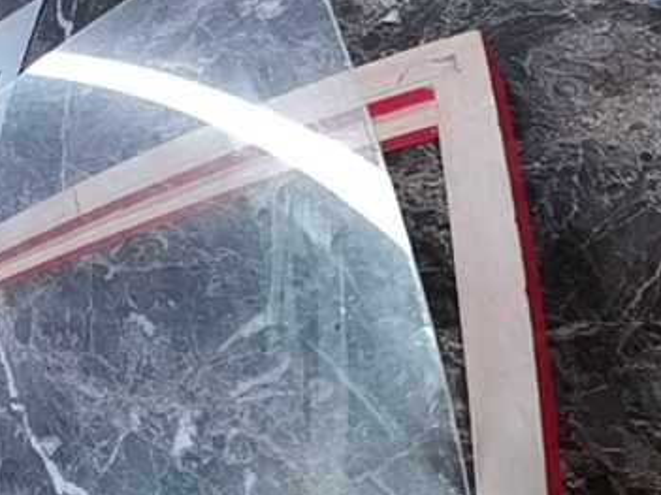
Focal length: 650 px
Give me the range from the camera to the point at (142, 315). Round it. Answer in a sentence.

The point at (142, 315) sits 23 cm from the camera.

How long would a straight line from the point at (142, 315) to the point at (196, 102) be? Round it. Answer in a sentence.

distance from the point at (142, 315) to the point at (196, 102) is roughly 9 cm

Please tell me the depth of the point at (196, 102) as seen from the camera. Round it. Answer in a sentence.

Looking through the camera, the point at (196, 102) is about 25 cm away.

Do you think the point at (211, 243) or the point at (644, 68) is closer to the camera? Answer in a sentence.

Of the point at (211, 243) and the point at (644, 68), the camera is closer to the point at (644, 68).

